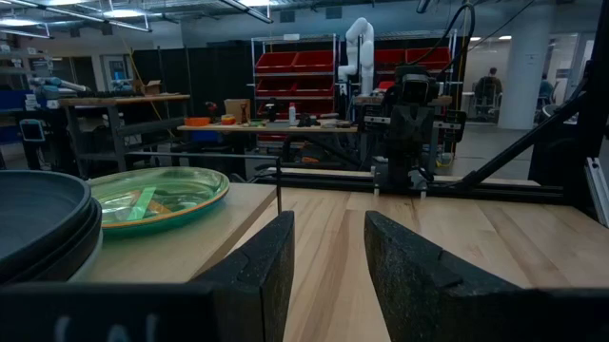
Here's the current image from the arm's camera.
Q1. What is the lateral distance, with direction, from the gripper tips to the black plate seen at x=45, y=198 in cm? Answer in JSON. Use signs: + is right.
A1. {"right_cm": -17.5}

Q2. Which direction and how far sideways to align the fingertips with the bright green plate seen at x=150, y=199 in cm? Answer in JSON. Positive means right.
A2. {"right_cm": -16.3}

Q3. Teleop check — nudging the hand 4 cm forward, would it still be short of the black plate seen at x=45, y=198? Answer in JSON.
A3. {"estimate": true}

